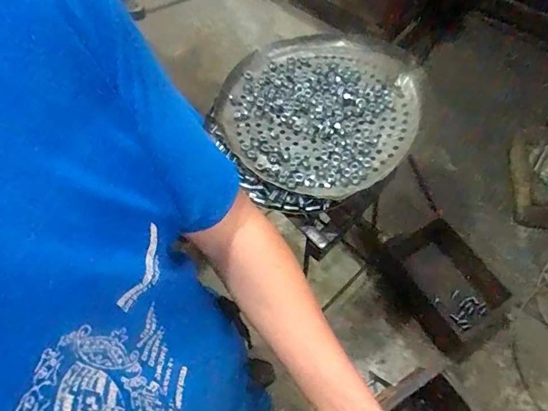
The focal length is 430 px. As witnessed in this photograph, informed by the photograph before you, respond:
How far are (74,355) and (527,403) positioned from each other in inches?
55.09

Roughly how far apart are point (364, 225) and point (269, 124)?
1.804 feet

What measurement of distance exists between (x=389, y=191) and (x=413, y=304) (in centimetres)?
45.7

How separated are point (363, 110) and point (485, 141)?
1.206 m

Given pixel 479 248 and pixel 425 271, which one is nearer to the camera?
pixel 425 271

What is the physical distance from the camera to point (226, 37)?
2084 millimetres

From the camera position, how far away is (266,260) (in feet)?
1.276

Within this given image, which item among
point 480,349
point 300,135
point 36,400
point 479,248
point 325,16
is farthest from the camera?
point 325,16

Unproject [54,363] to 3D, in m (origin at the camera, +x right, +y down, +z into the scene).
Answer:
(-0.114, 0.082, 0.232)

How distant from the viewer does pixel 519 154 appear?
5.359 feet

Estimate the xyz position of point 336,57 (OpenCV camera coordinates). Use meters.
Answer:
(0.135, -0.319, 0.911)

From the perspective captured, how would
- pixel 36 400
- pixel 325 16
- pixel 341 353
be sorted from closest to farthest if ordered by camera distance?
1. pixel 36 400
2. pixel 341 353
3. pixel 325 16

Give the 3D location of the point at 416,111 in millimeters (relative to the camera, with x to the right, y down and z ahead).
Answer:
(268, -177, 787)

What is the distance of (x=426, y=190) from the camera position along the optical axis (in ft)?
5.326

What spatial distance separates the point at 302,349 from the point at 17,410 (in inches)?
9.00

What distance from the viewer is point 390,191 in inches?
64.03

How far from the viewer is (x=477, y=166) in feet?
5.743

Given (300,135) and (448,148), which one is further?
(448,148)

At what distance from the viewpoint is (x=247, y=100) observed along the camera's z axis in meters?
0.851

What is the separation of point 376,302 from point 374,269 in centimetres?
11.2

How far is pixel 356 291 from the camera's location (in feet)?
4.748

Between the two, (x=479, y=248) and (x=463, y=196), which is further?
(x=463, y=196)

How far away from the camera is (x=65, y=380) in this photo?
0.239 metres
